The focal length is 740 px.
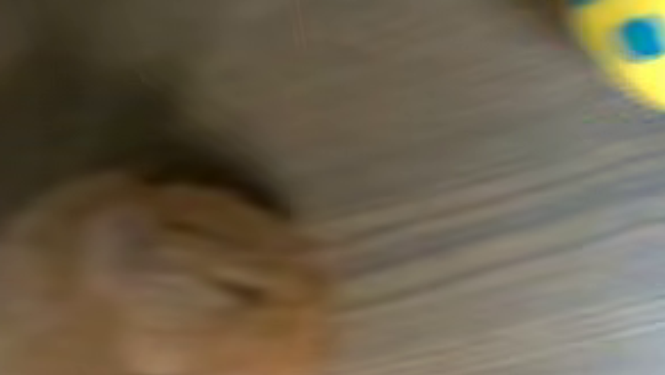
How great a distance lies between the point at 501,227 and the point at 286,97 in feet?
0.236

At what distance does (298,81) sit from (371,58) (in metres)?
0.022

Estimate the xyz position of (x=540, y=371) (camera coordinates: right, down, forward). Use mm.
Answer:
(60, 54, 222)

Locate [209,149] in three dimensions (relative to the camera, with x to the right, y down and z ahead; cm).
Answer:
(-3.7, -1.1, 22.0)

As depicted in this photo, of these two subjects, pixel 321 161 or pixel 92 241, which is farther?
pixel 321 161

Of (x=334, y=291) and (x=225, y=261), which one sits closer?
(x=225, y=261)

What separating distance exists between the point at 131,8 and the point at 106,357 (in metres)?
0.106

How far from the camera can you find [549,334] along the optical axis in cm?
22.0

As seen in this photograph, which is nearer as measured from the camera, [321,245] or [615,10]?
[615,10]

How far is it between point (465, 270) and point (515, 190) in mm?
27

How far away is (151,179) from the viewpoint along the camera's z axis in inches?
8.81

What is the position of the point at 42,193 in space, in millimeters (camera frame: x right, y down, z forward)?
(-92, 2, 228)

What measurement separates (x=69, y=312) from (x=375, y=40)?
0.110 metres

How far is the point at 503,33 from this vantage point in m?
0.206

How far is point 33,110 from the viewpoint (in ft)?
0.734

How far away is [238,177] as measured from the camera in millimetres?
221

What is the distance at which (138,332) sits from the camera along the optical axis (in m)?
0.161

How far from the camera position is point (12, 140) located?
226 mm

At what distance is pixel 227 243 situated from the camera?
6.60 inches

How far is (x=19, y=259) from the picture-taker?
16.7cm

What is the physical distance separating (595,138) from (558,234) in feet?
0.094
